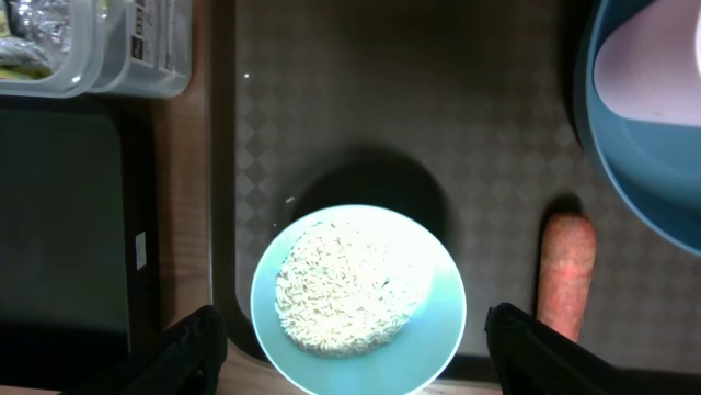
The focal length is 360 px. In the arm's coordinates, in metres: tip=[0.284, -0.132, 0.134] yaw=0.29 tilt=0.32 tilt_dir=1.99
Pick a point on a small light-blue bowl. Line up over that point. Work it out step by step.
Small light-blue bowl: at (400, 368)
Going straight down, the gripper lands at: (360, 221)
Offset right in the picture ≈ 0.026 m
Offset up in the picture ≈ -0.086 m
Picture right, in the arm's axes = (cos(yaw), sin(yaw)) = (cos(0.29), sin(0.29)) = (0.958, 0.286)
Picture up, in the arm's axes = (-sin(yaw), cos(yaw)) = (-0.286, 0.958)
Move = offset right · picture right + offset up · picture up = 0.026 · (0.958, 0.286) + (-0.086) · (-0.286, 0.958) = (0.050, -0.075) m
Target = tip + move = (0.284, -0.132) + (0.050, -0.075) = (0.334, -0.207) m
Distance to move = √(0.050² + (-0.075)²) = 0.090 m
Lined up before the move (within 0.02 m)? 0.090 ≥ 0.02, so no
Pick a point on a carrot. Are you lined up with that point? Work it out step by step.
Carrot: at (567, 252)
Going straight down, the gripper lands at: (360, 221)
Offset right in the picture ≈ 0.120 m
Offset up in the picture ≈ -0.011 m
Picture right, in the arm's axes = (cos(yaw), sin(yaw)) = (cos(0.29), sin(0.29)) = (0.958, 0.286)
Picture up, in the arm's axes = (-sin(yaw), cos(yaw)) = (-0.286, 0.958)
Move = offset right · picture right + offset up · picture up = 0.120 · (0.958, 0.286) + (-0.011) · (-0.286, 0.958) = (0.118, 0.024) m
Target = tip + move = (0.284, -0.132) + (0.118, 0.024) = (0.402, -0.108) m
Distance to move = √(0.118² + 0.024²) = 0.120 m
Lined up (within 0.02 m)? 0.120 ≥ 0.02, so no
